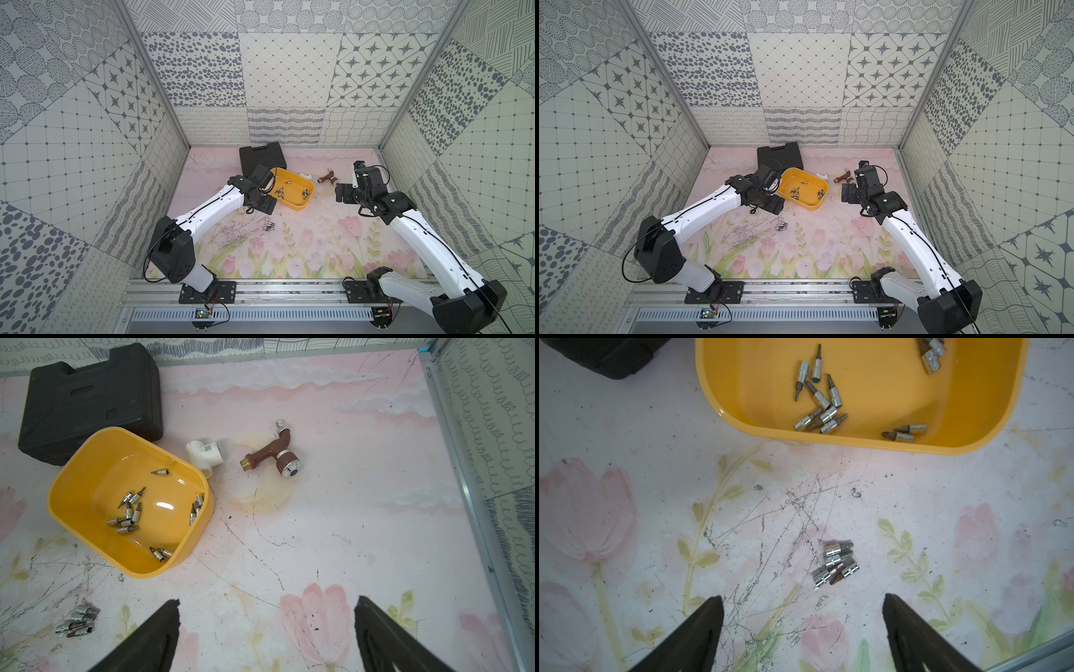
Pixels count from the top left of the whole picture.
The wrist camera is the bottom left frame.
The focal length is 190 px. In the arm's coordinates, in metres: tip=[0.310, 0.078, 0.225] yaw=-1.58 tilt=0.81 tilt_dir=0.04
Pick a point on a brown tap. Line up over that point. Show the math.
Brown tap: at (275, 454)
Going straight down, the gripper lands at: (272, 585)
Gap right in the image ≈ 0.005 m
Gap up in the image ≈ 0.202 m
Image right, in the arm's axes = (cos(yaw), sin(yaw)) = (cos(-1.58), sin(-1.58)) = (-0.009, -1.000)
Image up, in the arm's axes = (-sin(yaw), cos(yaw)) = (1.000, -0.009)
Move = gap right × image right + gap up × image up = 0.005 × (-0.009, -1.000) + 0.202 × (1.000, -0.009) = (0.202, -0.007) m
Goal = tip + move = (0.310, 0.078) + (0.202, -0.007) = (0.512, 0.071) m
Length of the move = √(0.202² + (-0.007)²) = 0.202 m
Lined up before moving (within 0.02 m)? 0.202 ≥ 0.02, so no
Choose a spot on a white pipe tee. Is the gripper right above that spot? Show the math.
White pipe tee: at (205, 455)
Going straight down, the gripper lands at: (272, 585)
Gap right in the image ≈ -0.115 m
Gap up in the image ≈ 0.194 m
Image right, in the arm's axes = (cos(yaw), sin(yaw)) = (cos(-1.58), sin(-1.58)) = (-0.009, -1.000)
Image up, in the arm's axes = (-sin(yaw), cos(yaw)) = (1.000, -0.009)
Move = gap right × image right + gap up × image up = -0.115 × (-0.009, -1.000) + 0.194 × (1.000, -0.009) = (0.195, 0.113) m
Goal = tip + move = (0.310, 0.078) + (0.195, 0.113) = (0.505, 0.191) m
Length of the move = √(0.195² + 0.113²) = 0.225 m
Lined up (within 0.02 m)? 0.225 ≥ 0.02, so no
